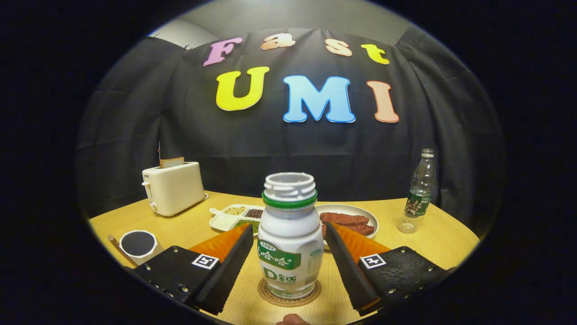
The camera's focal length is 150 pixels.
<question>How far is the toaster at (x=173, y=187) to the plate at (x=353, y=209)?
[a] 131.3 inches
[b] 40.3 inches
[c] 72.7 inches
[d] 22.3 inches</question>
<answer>d</answer>
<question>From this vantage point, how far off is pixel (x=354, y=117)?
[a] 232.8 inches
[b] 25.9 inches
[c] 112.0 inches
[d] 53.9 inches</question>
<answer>b</answer>
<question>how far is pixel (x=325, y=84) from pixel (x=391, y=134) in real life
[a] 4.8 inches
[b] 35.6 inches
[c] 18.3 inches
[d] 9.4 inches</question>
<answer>c</answer>
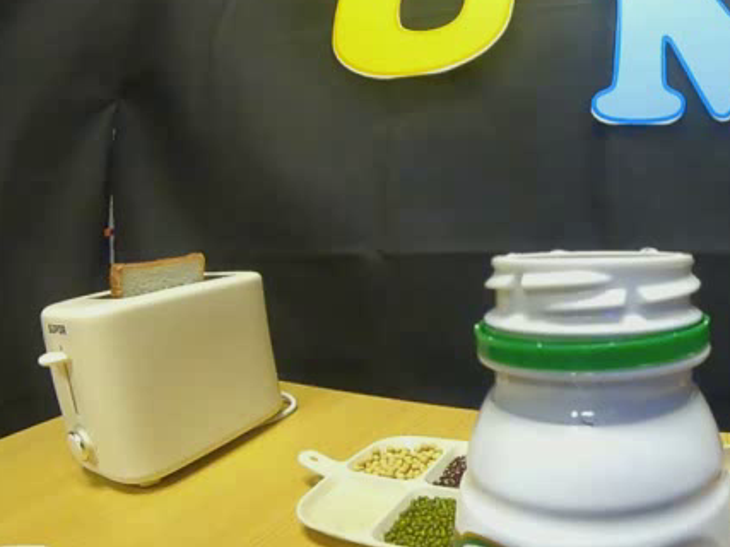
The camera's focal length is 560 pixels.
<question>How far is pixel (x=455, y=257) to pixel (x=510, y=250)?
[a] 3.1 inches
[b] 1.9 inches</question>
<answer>a</answer>
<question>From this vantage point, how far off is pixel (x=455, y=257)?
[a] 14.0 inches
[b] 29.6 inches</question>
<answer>b</answer>
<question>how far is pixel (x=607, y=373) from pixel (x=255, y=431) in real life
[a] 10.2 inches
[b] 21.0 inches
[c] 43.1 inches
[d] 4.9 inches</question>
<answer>b</answer>
